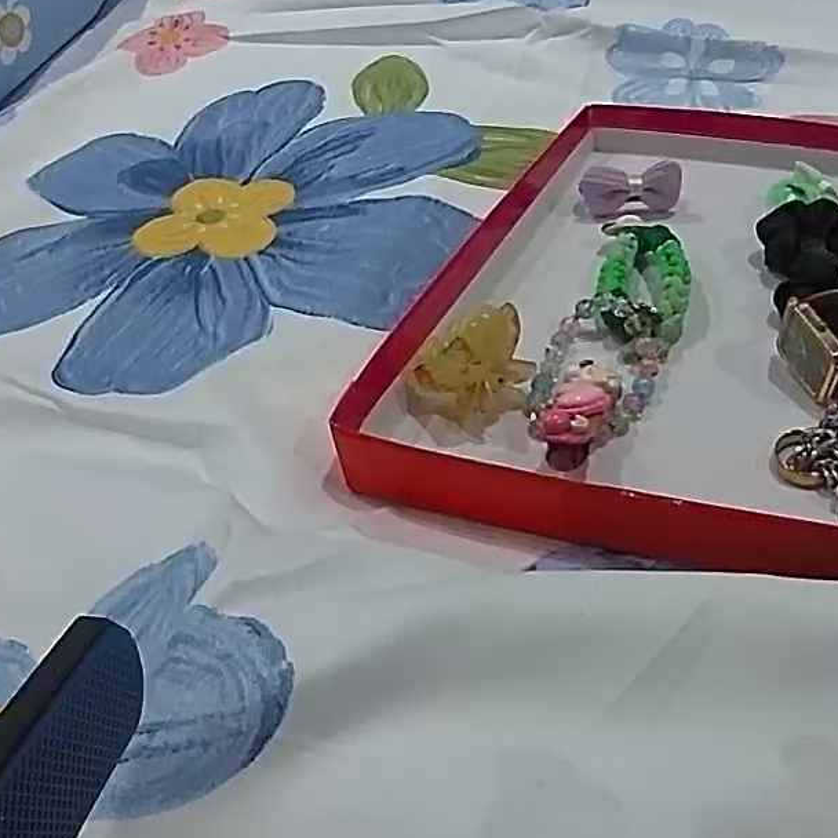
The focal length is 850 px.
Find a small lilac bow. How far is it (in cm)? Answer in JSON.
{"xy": [608, 189], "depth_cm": 39.8}
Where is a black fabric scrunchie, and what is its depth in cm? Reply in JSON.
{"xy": [823, 246], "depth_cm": 34.5}
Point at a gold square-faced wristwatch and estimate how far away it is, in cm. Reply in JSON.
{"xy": [815, 352], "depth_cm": 28.2}
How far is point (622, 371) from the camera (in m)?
0.311
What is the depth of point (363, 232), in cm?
38.4
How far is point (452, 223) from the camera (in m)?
0.391
